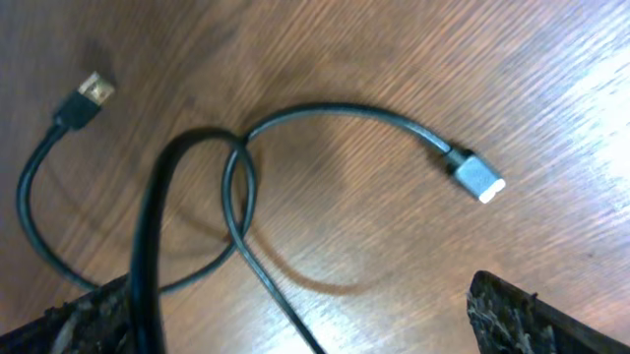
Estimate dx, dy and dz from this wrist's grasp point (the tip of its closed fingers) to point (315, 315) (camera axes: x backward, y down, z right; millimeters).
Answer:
(-117, 58, 2)

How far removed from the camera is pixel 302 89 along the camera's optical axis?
154mm

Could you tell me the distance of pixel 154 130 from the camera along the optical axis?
0.186 metres

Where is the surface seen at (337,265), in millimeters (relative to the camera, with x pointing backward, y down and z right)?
(-191, 54, 15)

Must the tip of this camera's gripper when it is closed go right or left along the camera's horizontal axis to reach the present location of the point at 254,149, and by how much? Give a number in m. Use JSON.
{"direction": "left", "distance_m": 0.031}

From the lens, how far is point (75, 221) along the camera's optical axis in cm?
23.8

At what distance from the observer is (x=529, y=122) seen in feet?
0.443

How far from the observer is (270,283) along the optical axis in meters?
0.208

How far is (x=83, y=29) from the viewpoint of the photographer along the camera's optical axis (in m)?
0.173

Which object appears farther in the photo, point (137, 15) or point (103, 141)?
point (103, 141)

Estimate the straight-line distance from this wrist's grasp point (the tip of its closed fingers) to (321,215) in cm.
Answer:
8.6

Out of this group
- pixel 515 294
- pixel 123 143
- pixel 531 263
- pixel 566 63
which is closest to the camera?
pixel 515 294

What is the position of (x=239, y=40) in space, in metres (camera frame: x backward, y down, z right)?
(-0.153, -0.065, -0.035)

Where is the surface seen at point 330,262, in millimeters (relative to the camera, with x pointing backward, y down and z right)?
(-191, 52, 11)

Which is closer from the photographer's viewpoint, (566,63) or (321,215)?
(566,63)

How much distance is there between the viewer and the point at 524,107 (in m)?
0.133

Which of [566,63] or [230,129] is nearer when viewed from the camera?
[566,63]

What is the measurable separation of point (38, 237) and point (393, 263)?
0.905ft

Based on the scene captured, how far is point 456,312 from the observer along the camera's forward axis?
0.182 m

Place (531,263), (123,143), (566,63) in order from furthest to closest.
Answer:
(123,143)
(531,263)
(566,63)

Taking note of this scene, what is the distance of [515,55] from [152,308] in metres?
0.152

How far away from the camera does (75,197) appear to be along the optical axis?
8.94 inches

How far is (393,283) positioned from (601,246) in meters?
0.100

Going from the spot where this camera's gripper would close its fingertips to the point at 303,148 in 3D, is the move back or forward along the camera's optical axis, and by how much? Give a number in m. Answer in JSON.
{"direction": "forward", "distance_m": 0.072}

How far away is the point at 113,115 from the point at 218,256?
10.8 centimetres

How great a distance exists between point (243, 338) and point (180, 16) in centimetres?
21.9

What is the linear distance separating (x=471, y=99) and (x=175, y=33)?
144mm
